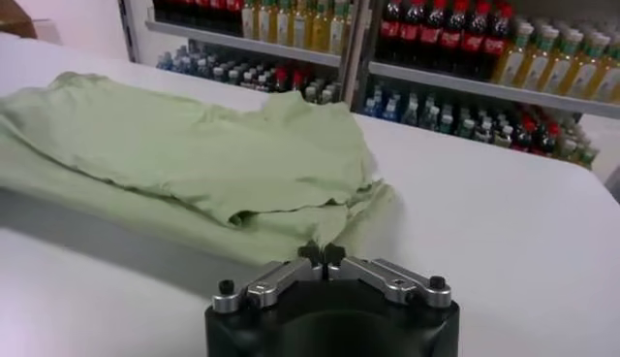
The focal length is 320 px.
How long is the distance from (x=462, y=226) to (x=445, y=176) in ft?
0.335

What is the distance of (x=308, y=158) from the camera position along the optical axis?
411mm

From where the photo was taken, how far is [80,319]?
0.227 metres

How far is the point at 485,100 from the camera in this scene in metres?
1.348

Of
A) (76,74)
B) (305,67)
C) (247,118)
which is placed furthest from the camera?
(305,67)

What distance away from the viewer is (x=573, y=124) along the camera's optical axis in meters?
1.278

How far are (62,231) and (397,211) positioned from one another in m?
0.334

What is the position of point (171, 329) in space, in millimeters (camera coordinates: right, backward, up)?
(-102, -229, -105)

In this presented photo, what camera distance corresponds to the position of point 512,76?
109.9 cm

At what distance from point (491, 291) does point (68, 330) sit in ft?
1.110

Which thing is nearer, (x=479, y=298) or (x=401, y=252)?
(x=479, y=298)

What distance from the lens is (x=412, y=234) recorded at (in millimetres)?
341

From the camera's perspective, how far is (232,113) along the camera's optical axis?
19.81 inches

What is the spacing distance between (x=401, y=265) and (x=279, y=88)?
1.168m

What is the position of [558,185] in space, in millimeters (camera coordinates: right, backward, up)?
(349, -455, -5)

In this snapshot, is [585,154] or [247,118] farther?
[585,154]

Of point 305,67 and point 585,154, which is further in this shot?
point 305,67

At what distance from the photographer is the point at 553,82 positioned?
42.19 inches

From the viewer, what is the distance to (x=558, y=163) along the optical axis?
508 millimetres

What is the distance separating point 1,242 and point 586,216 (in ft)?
2.044

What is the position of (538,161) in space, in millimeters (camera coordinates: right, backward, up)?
(357, -507, 33)

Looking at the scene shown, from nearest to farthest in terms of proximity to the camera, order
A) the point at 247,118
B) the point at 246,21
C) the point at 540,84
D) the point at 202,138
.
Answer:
the point at 202,138 → the point at 247,118 → the point at 540,84 → the point at 246,21

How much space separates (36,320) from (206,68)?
136.1 centimetres
